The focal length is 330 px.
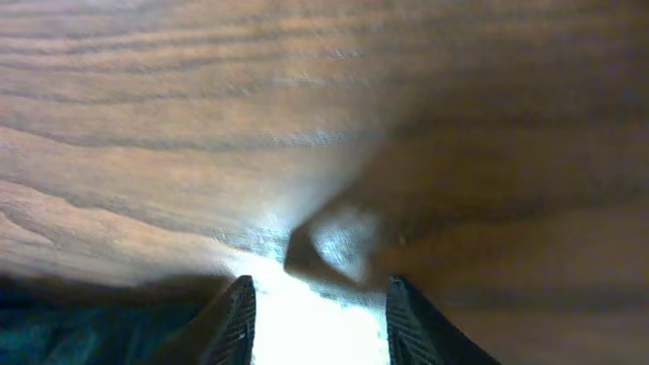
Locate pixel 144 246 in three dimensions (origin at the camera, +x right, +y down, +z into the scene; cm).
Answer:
(-7.0, 2.6, 12.9)

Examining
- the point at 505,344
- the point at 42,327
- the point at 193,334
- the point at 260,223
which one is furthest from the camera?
the point at 42,327

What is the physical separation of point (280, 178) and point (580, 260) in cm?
8.4

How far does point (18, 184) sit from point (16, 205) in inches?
0.43

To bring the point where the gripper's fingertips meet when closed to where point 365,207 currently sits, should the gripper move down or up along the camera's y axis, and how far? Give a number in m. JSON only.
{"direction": "up", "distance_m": 0.027}

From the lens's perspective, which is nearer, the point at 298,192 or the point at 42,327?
the point at 298,192

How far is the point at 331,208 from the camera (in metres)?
0.10

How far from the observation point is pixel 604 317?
0.08 m

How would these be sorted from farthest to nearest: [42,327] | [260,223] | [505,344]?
1. [42,327]
2. [260,223]
3. [505,344]

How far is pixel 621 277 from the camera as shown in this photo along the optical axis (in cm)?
7.9

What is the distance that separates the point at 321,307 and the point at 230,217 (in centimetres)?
4.3

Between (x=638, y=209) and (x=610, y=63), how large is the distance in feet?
0.11

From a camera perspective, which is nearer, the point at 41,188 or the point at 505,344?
the point at 505,344

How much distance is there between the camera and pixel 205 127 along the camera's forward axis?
0.11 meters

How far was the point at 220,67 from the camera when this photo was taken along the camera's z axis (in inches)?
4.26

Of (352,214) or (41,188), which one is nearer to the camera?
(352,214)

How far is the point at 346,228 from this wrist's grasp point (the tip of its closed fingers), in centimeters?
2.2

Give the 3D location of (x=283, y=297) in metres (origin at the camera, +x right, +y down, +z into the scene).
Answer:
(-0.013, 0.039, 0.111)

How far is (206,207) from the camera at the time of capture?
117 mm

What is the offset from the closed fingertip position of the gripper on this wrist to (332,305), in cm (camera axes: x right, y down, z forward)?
(0.4, 0.5, 1.0)

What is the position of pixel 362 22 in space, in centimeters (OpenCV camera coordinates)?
(1.1, -4.4, 9.2)

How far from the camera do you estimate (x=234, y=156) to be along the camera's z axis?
0.362 feet

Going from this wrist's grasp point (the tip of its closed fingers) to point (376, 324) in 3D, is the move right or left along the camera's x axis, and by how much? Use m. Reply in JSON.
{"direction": "right", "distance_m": 0.017}

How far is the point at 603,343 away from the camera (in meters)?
0.08

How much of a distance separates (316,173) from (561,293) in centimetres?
7.2

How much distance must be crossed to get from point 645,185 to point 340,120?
0.07 meters

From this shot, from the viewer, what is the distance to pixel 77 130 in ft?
0.44
